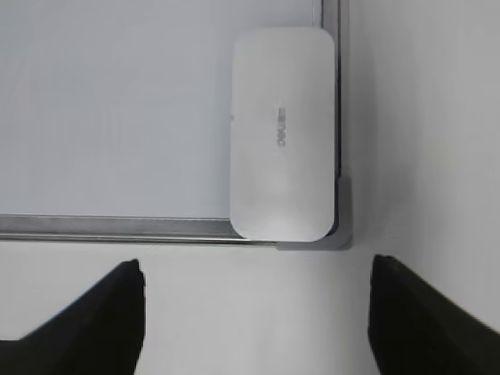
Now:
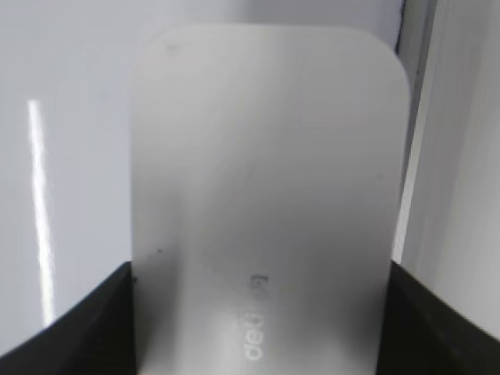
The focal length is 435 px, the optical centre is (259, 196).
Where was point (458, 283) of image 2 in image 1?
[398, 112]
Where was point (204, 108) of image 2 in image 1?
out of view
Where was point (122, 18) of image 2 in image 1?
out of view
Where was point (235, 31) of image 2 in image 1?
out of view
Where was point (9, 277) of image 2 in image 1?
[29, 154]
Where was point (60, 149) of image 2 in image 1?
[84, 41]
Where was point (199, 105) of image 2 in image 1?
out of view
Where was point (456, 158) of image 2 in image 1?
[376, 15]
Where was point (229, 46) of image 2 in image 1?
out of view
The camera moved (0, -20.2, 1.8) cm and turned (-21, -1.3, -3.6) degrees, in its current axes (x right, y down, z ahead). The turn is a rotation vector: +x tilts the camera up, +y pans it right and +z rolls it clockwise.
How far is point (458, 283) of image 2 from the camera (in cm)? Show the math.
Match in image 1: (398, 112)
Lens distortion: small
With the camera's turn undone = (398, 112) rotated by (21, 1.3, 3.6) degrees = (443, -65)
Shift in y = -65 - 283 = -348 px
Pixels from centre = -65 - 196 = -261 px
Depth = (focal length * move down - pixels from centre * move ahead) / shift = (435 * (-20.2) - (-261) * 1.8) / (-348) = (-8787 - (-469.8)) / (-348) = -8317.2 / (-348) = 23.9 cm
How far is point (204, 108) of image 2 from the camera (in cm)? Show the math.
Match in image 1: out of view, so can't triangulate
Depth by eye ~ 9.6 cm
